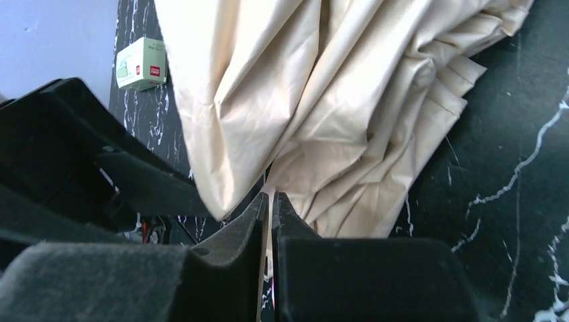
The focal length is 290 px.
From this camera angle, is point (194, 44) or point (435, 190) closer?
point (194, 44)

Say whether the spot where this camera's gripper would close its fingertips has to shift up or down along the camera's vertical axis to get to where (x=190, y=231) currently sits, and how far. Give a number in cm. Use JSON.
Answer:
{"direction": "down", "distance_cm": 6.8}

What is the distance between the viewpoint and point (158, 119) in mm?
428

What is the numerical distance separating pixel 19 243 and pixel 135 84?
341 millimetres

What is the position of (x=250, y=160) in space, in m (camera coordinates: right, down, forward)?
(-0.016, -0.002, 0.135)

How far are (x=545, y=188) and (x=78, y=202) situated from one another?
0.822 ft

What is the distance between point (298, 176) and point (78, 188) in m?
0.138

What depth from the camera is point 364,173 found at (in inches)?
6.19

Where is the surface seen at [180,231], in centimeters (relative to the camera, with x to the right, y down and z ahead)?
(-13.9, 9.0, 38.7)

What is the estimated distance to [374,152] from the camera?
0.477ft

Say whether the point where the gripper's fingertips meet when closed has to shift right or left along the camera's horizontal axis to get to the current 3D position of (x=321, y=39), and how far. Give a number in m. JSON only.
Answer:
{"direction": "right", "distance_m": 0.023}

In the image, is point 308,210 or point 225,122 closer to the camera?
point 225,122

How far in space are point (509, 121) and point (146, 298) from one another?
166 millimetres

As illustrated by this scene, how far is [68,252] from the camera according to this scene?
0.033 metres

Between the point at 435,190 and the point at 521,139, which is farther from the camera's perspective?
the point at 435,190

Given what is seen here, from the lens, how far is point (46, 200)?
160 mm

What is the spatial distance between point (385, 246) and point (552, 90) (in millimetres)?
148

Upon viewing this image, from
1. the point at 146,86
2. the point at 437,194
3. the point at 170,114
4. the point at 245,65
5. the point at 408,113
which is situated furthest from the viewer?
the point at 146,86

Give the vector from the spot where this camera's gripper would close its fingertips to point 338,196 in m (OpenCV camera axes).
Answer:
(0.039, 0.001, 0.020)

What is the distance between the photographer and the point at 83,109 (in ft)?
0.559

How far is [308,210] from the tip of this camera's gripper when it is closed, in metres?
0.039

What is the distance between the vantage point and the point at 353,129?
4.85 inches

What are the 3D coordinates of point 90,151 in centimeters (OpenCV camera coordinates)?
(-12.1, -0.8, 18.0)

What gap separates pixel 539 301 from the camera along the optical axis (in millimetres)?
132

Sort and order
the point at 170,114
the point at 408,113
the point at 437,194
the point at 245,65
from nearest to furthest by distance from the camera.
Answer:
the point at 245,65 < the point at 408,113 < the point at 437,194 < the point at 170,114

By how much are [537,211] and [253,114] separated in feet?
0.447

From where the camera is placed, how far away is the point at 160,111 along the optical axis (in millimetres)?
422
